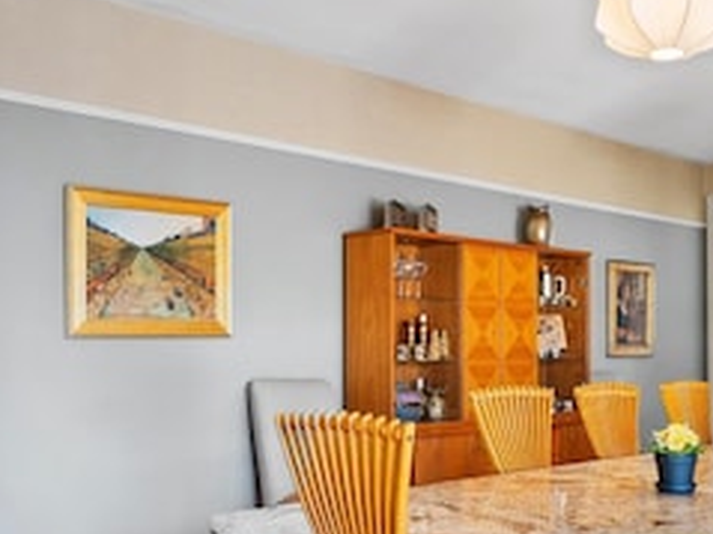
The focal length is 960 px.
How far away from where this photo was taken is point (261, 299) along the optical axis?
4.59 meters

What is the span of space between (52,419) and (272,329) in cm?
112

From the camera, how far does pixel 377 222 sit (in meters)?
5.07

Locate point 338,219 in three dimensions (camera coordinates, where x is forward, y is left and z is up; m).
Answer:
(4.92, 0.08, 0.23)

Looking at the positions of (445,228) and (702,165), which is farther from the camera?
(702,165)

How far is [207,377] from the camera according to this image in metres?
4.38

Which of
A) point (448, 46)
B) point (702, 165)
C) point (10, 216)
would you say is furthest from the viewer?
point (702, 165)

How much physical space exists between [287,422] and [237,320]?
8.35 ft

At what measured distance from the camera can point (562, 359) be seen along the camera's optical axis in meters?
5.87

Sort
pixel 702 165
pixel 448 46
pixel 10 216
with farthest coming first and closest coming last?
pixel 702 165
pixel 448 46
pixel 10 216

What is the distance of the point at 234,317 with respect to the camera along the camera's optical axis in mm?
4481

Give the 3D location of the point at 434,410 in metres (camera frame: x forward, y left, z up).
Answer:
(5.10, -0.42, -0.77)

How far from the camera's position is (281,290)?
4.67 meters

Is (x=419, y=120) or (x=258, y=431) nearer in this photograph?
(x=258, y=431)

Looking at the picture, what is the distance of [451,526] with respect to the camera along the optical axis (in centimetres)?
217

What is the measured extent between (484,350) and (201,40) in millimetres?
2124

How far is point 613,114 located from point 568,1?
185 centimetres

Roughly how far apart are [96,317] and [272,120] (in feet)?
4.22

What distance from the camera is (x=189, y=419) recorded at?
4297 mm

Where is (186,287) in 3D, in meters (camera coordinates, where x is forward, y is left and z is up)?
(4.32, 0.73, -0.10)

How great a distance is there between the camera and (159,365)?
13.9 feet

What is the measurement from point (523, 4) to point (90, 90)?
186 cm
